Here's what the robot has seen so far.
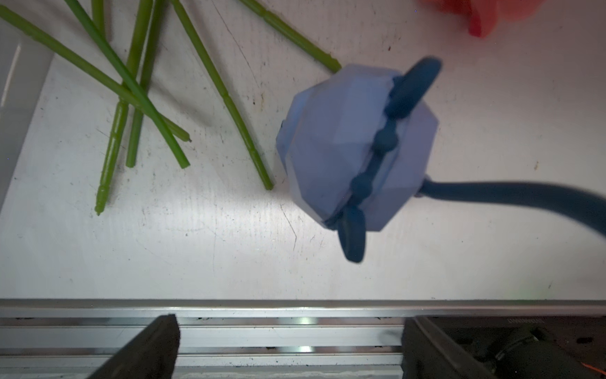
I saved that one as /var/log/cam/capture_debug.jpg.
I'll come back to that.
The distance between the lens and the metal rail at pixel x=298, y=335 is 206 mm.
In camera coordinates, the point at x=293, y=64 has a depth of 154 mm.
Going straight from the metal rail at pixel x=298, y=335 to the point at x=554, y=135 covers 247 mm.
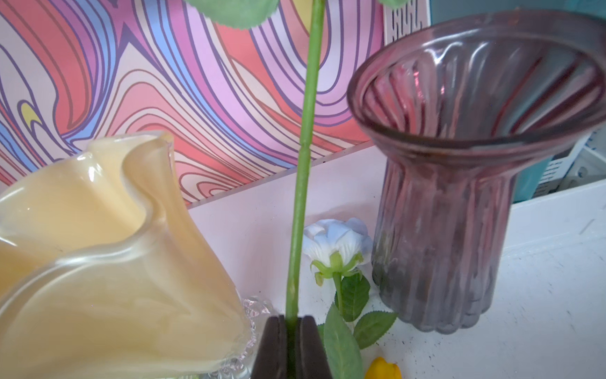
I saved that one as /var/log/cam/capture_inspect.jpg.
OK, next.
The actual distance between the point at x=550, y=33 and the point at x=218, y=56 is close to 350 mm.
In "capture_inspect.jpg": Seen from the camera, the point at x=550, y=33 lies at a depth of 108 mm.
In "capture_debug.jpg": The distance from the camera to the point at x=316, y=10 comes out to 147 mm.
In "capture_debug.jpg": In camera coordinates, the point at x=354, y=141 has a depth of 70 mm.
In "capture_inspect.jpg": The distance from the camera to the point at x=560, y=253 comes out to 237 mm.
